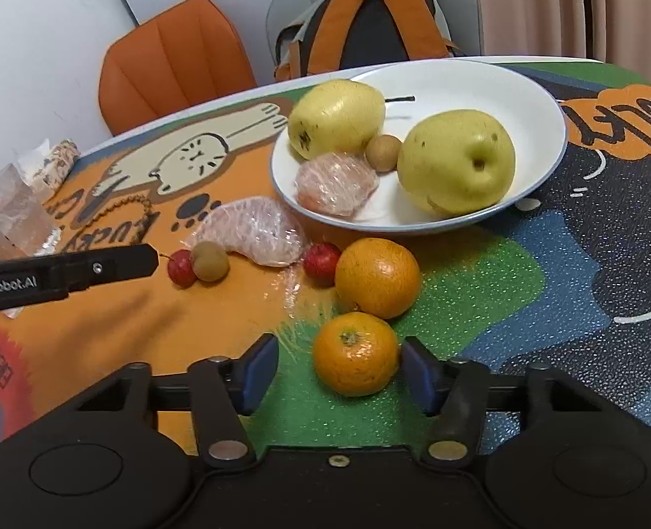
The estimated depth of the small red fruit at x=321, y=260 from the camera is 212mm.
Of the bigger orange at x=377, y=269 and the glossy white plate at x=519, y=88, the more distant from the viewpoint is the glossy white plate.
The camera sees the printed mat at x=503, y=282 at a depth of 185mm.
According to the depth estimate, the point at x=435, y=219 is 203mm from the camera.
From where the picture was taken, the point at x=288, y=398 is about 187mm away.
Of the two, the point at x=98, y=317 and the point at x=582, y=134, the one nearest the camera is the point at x=582, y=134.
